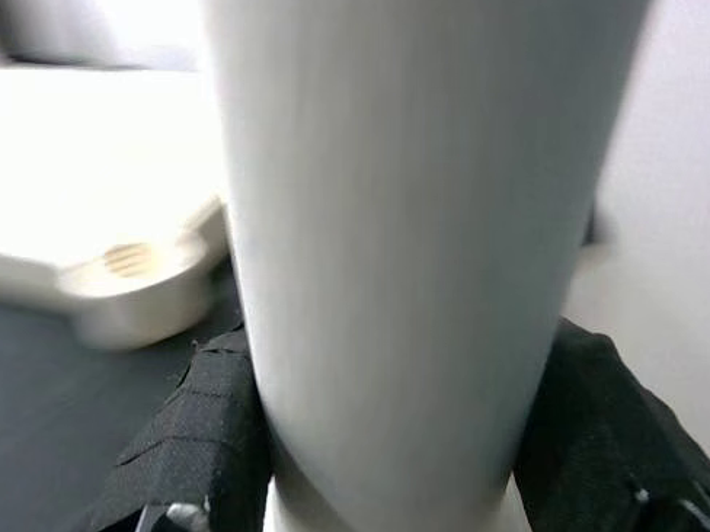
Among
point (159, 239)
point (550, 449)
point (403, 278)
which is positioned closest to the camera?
point (403, 278)

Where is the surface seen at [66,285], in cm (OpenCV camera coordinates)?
(-13.8, 0.9, 28.1)

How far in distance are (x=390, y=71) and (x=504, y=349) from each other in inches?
1.19

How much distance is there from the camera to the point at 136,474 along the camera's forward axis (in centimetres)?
6.3

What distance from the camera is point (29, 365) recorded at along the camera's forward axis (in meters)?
0.283

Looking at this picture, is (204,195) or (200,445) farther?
(204,195)

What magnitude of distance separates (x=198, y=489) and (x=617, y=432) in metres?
0.045

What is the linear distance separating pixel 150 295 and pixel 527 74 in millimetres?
266

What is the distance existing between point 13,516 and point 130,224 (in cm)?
16.6

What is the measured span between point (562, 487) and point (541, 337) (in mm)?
20

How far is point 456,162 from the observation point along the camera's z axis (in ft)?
0.174

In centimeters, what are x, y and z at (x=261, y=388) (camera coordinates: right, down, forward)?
(-1.2, 1.5, 7.3)

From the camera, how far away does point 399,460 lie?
0.222ft

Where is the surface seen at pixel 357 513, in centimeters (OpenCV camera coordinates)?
(0.0, 3.1, 7.5)

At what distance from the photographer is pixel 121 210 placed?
34.9cm

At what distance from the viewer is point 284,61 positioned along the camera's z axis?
52 mm

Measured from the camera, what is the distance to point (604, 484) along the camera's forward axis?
0.209 feet

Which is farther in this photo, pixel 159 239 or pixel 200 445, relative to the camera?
pixel 159 239

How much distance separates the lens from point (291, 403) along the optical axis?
0.067 m

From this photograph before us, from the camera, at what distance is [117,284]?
283 millimetres

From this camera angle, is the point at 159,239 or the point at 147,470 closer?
the point at 147,470

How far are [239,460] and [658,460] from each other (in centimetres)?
4.5

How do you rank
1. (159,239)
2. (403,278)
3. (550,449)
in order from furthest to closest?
(159,239) → (550,449) → (403,278)
